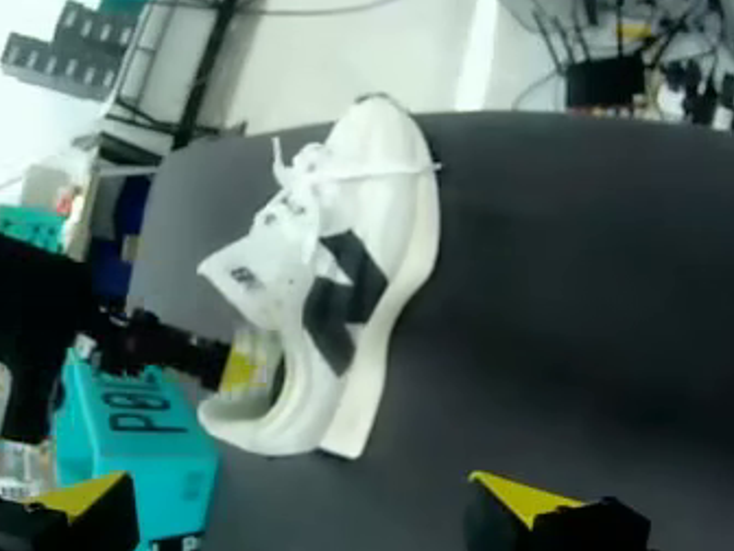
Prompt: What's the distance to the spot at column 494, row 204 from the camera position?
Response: About 0.307 meters

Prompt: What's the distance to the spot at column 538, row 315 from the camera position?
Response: About 0.269 meters

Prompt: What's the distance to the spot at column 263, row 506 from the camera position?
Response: About 0.434 meters

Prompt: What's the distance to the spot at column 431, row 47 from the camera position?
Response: About 1.488 meters

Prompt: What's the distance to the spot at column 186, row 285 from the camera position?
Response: About 0.689 meters

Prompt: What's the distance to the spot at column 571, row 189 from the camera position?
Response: About 0.266 meters

